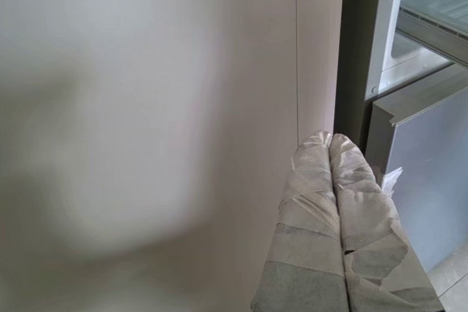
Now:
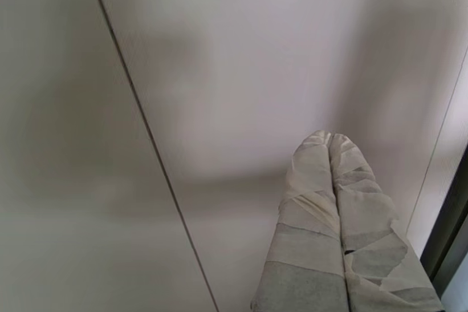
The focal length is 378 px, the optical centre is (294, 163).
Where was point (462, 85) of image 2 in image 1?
[304, 125]
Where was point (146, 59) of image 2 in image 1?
out of view
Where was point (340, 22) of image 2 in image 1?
[130, 105]
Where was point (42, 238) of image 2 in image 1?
out of view
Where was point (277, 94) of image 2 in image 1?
[79, 207]
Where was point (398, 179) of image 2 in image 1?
[271, 230]
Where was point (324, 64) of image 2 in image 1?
[129, 155]
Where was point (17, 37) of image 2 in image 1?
out of view
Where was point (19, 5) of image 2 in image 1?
out of view
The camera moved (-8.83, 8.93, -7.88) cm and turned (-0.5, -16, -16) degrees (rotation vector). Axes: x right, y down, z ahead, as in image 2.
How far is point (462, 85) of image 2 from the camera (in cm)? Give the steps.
Same point in image 1: (304, 125)
Lens distortion: small
Corrected for the turn = (304, 125) rotated by (0.5, 16, 16) degrees = (423, 139)
Shift in y = 139 − 85 = 54 px
Pixels from centre = 139 − 163 = -24 px
Depth = (focal length × move down − pixels from centre × move ahead) ÷ shift = (378 × 8.93 − (-24) × (-7.88)) ÷ 54 = (3375.54 − 189.12) ÷ 54 = 3186.42 ÷ 54 = 59.0 cm
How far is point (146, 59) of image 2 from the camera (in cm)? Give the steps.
Same point in image 1: out of view, so can't triangulate
Estimated depth ≈ 44.1 cm
